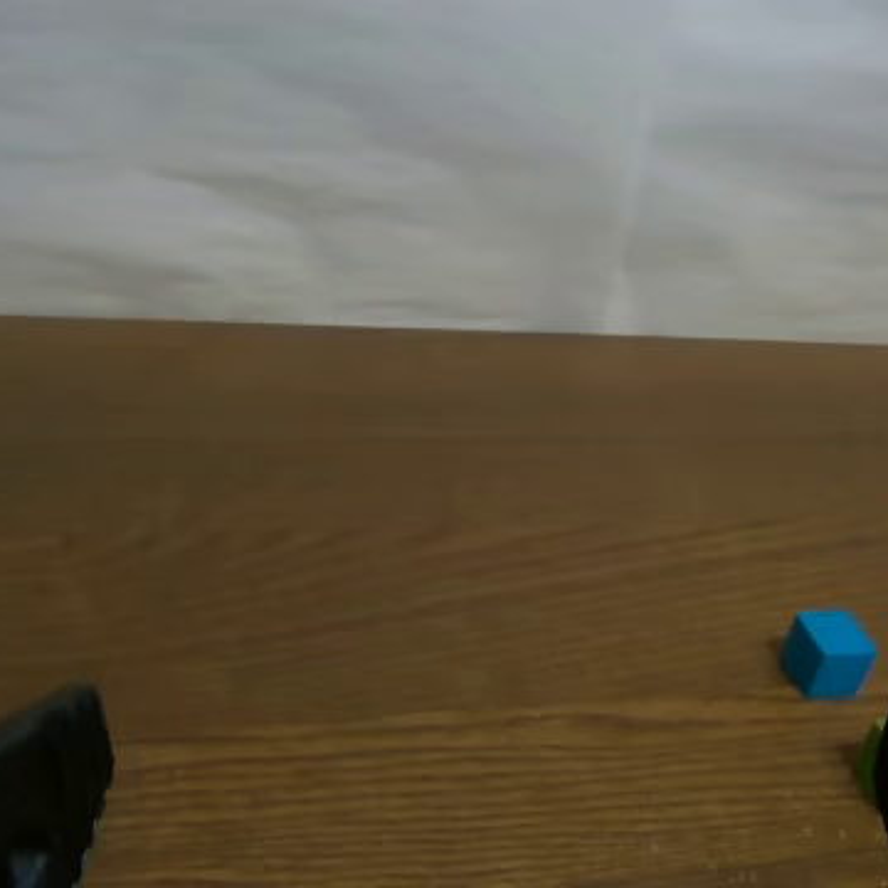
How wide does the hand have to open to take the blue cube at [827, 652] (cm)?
3.9 cm
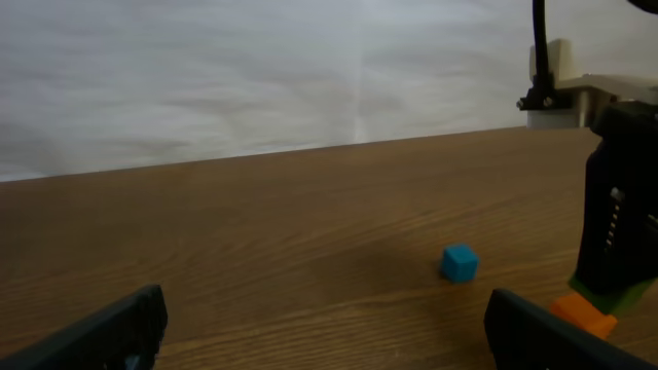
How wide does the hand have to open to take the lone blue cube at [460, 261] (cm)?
3.8 cm
